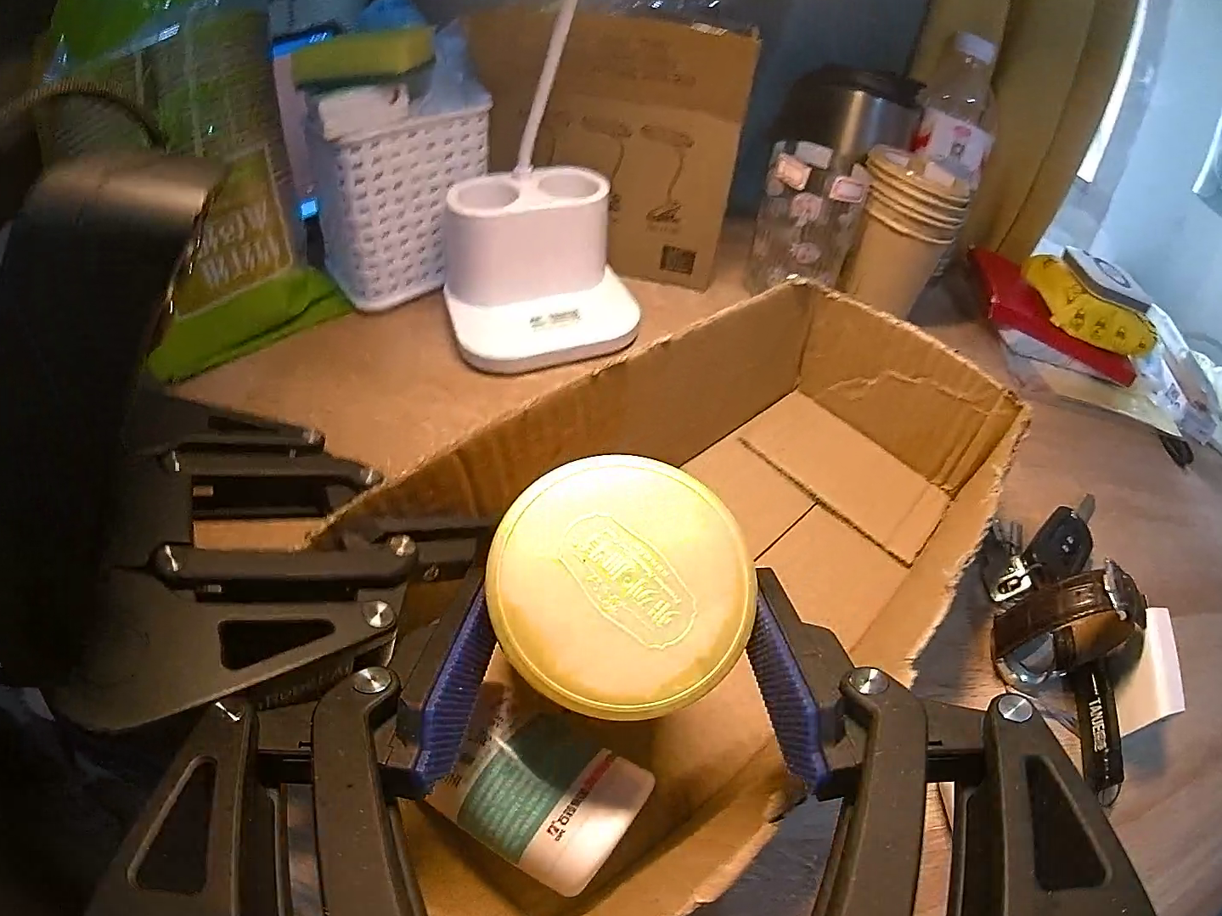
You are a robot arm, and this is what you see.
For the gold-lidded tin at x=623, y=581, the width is 53 mm.
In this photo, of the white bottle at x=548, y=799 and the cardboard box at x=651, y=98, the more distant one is the cardboard box.
